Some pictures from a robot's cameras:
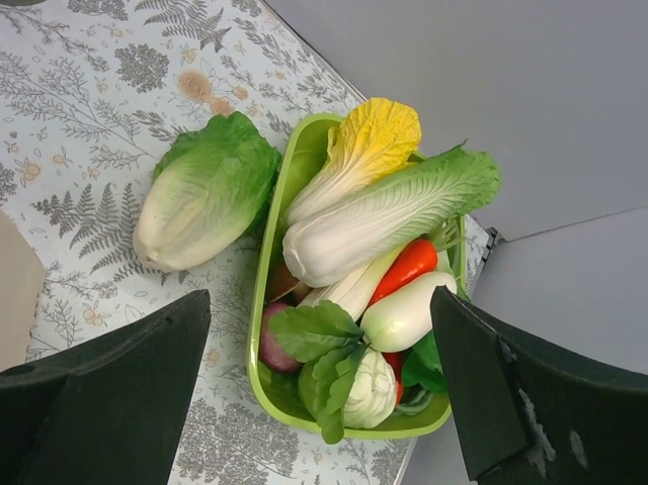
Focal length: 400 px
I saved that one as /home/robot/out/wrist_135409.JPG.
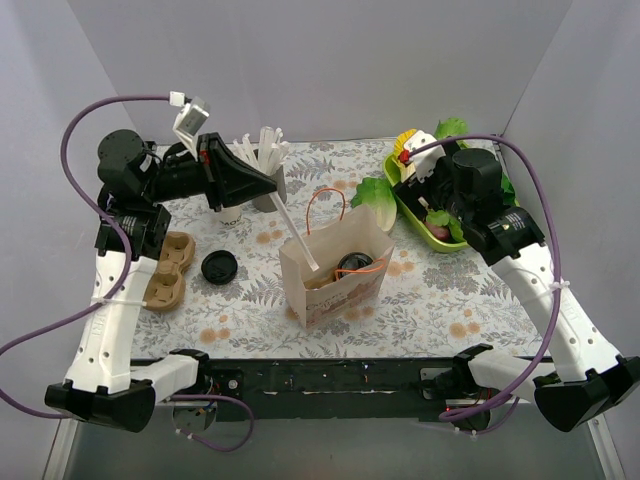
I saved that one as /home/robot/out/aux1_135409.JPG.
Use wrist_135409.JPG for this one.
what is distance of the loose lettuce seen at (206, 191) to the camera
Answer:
Around 36.4 cm.
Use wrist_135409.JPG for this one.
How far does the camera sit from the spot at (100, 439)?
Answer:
Around 7.7 cm.
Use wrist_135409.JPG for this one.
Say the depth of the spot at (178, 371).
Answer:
Around 11.6 cm.
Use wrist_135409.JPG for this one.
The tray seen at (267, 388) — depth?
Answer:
Around 38.5 cm.
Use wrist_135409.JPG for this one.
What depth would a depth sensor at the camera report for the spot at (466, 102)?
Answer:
Around 56.1 cm.
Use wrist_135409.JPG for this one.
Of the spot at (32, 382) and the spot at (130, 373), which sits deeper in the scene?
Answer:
The spot at (130, 373).
